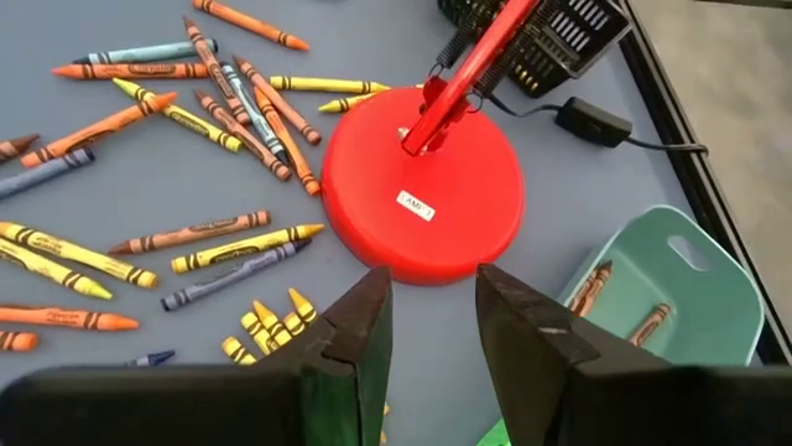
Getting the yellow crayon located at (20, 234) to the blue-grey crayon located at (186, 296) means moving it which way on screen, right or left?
right
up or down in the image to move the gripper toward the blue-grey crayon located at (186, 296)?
down
